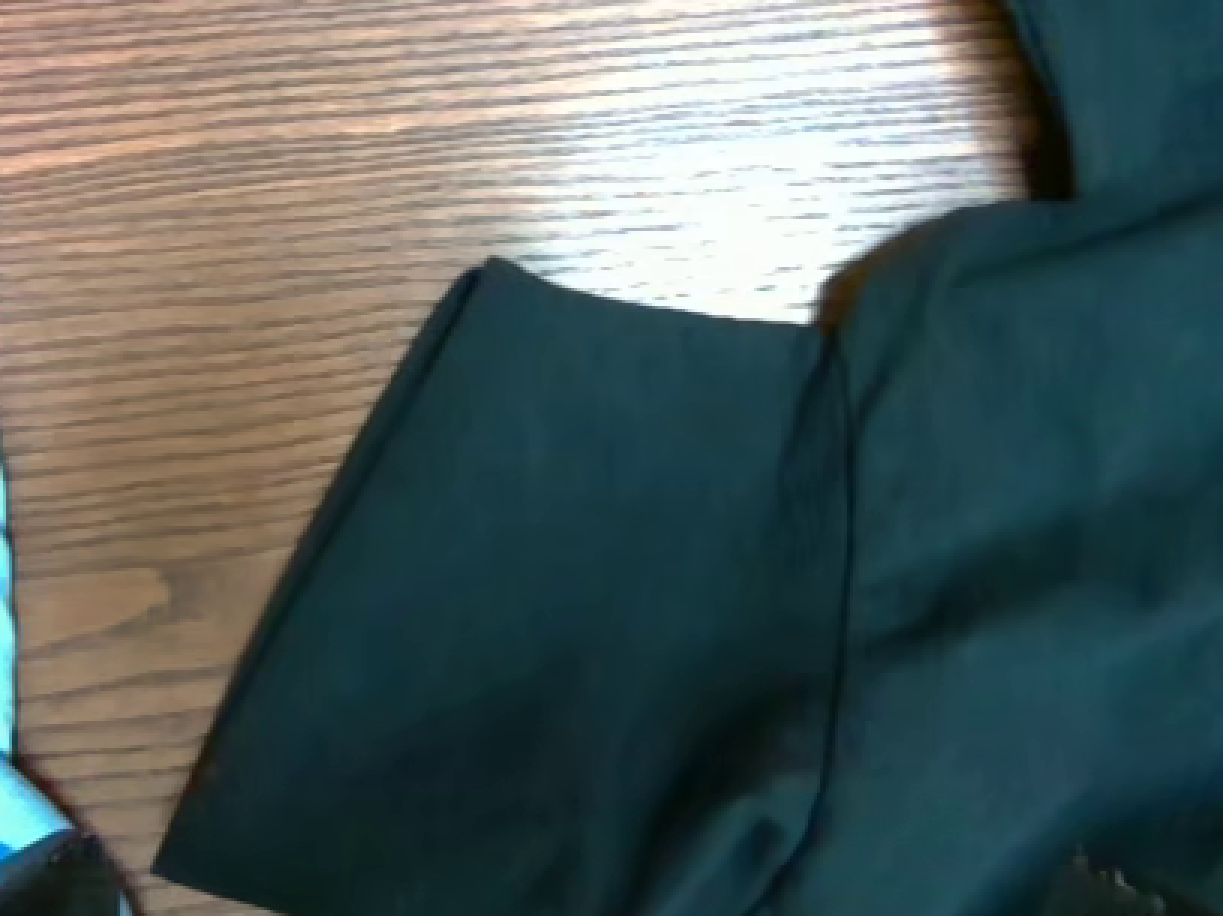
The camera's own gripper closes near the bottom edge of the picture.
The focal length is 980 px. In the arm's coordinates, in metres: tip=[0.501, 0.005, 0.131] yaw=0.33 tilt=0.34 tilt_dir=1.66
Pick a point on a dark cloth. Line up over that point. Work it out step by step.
Dark cloth: pixel (794, 626)
Going straight down, the gripper lands at: (535, 614)
Offset right in the picture ≈ 0.059 m
Offset up in the picture ≈ -0.002 m
Picture right, in the arm's axes = (cos(yaw), sin(yaw)) = (cos(0.33), sin(0.33)) = (0.946, 0.324)
Picture up, in the arm's axes = (-sin(yaw), cos(yaw)) = (-0.324, 0.946)
Move = offset right × picture right + offset up × picture up = 0.059 × (0.946, 0.324) + (-0.002) × (-0.324, 0.946) = (0.056, 0.017) m
Goal = tip + move = (0.501, 0.005) + (0.056, 0.017) = (0.557, 0.022) m
Distance to move = √(0.056² + 0.017²) = 0.059 m
Already lined up (within 0.02 m)? 0.059 ≥ 0.02, so no
